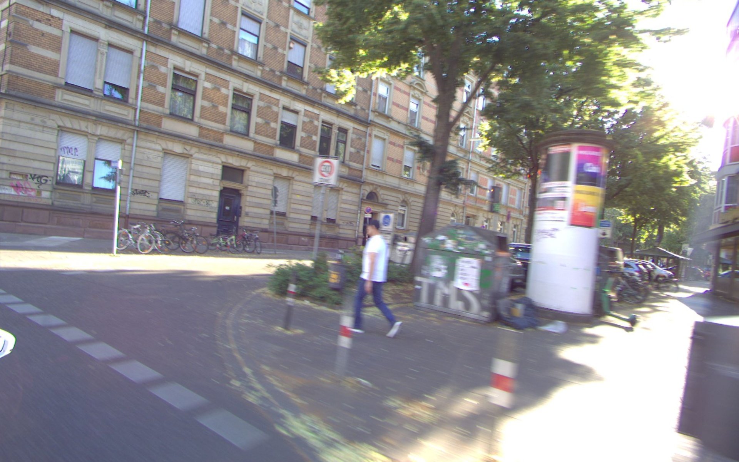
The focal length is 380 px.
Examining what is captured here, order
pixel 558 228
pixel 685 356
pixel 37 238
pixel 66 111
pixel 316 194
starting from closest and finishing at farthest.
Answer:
pixel 685 356 → pixel 558 228 → pixel 37 238 → pixel 66 111 → pixel 316 194

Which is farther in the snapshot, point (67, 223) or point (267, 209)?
point (267, 209)

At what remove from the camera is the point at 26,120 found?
13.8 m

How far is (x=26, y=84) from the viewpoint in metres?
13.8

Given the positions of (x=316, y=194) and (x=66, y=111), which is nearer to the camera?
(x=66, y=111)

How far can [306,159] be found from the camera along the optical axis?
865 inches

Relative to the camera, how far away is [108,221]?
15.7 m

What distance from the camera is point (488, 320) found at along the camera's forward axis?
7092 mm

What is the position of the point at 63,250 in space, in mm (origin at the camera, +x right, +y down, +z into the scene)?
(-9225, 255, 11380)

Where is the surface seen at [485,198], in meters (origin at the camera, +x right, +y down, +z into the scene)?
(10.59, -3.84, 35.33)

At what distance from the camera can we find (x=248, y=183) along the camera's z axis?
19765 millimetres

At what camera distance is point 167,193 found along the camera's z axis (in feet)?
57.3

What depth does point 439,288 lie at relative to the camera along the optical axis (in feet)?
25.1

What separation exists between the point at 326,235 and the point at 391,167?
7.08m

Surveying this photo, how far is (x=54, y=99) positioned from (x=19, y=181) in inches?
123

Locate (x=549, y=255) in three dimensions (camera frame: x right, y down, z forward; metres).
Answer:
(4.00, 0.30, 8.54)

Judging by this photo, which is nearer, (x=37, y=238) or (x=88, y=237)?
(x=37, y=238)

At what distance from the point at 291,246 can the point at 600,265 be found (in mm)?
15767

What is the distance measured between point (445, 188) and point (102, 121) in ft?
46.1

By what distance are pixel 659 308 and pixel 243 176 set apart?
18683mm

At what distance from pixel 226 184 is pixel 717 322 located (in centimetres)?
1945

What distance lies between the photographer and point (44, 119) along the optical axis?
558 inches

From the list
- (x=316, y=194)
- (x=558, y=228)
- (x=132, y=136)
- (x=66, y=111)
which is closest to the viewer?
(x=558, y=228)
